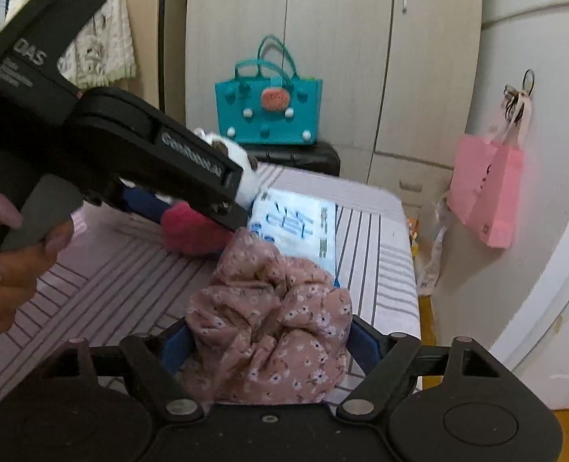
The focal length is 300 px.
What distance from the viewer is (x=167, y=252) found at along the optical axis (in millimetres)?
212

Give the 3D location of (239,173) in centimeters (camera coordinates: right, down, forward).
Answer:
(-2.1, -2.7, 13.8)

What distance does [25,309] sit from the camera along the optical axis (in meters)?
0.141

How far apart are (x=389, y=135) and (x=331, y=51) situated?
35.2 centimetres

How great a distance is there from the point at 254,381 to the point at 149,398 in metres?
0.052

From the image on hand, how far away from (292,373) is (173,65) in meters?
1.289

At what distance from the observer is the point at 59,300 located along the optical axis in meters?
0.155

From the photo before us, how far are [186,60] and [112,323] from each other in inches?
39.59

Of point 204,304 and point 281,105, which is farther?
point 281,105

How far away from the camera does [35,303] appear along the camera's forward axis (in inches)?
5.78

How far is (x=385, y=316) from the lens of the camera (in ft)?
0.586

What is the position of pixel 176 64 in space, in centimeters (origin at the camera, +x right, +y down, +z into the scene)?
(-43.9, -71.2, 105.7)

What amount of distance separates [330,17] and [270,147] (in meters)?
0.496

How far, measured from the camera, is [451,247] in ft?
3.115

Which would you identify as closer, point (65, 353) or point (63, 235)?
point (65, 353)

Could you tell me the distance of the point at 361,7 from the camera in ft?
2.450

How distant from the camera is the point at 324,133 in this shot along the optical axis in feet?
3.284

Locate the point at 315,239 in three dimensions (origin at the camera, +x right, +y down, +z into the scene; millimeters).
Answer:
(23, 6, 220)

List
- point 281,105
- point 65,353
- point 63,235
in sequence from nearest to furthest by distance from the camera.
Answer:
1. point 65,353
2. point 63,235
3. point 281,105

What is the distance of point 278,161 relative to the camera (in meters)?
0.837

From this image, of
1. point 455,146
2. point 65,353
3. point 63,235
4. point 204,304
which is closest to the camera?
point 65,353

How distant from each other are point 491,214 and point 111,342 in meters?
0.782

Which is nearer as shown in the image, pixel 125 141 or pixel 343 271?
pixel 125 141
